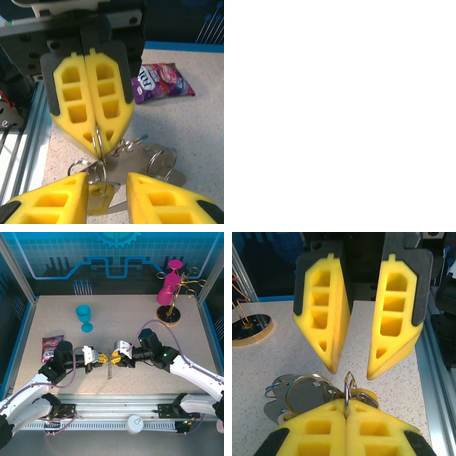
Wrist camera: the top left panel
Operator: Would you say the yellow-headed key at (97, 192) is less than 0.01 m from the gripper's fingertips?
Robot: no
